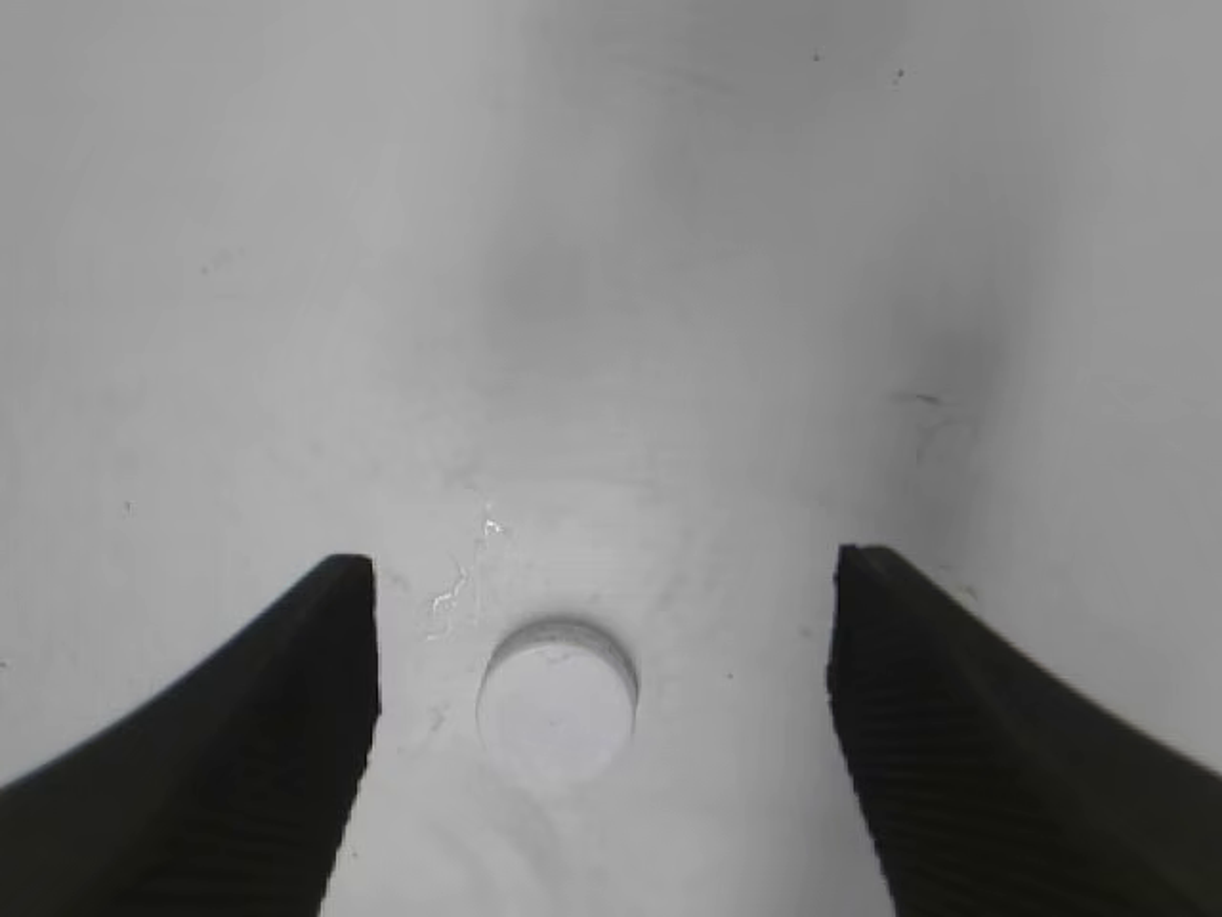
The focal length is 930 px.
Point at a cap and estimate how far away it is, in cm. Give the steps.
Position in the image: (556, 696)
Edges: (557, 618), (557, 784)
Span in the image = 784 - 618 = 166 px
Physical span ≈ 4.2 cm
Depth = focal length · physical span / span in the image = 930 · 4.2 / 166 = 23.5 cm
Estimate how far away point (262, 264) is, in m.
0.23
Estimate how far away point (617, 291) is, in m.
0.23
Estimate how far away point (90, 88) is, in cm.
22.3
